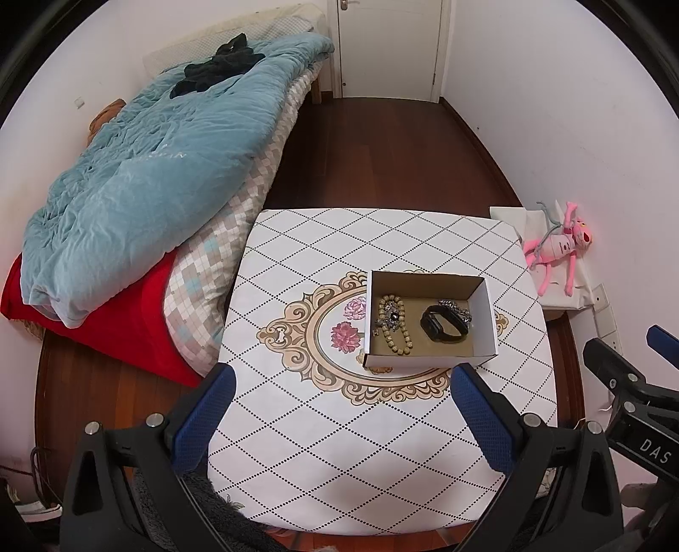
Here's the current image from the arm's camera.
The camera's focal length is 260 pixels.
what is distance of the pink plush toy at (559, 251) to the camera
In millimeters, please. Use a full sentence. The distance between the lens and the pink plush toy at (559, 251) is 665 millimeters.
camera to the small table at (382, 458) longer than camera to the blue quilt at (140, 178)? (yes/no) no
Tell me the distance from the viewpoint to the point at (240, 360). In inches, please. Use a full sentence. Along the camera's viewing axis, the point at (240, 360) is 15 inches out.
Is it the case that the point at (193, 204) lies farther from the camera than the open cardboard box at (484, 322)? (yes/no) yes
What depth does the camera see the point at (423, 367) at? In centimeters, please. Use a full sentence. The point at (423, 367) has a depth from the camera of 35 centimeters.
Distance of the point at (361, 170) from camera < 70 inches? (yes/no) yes
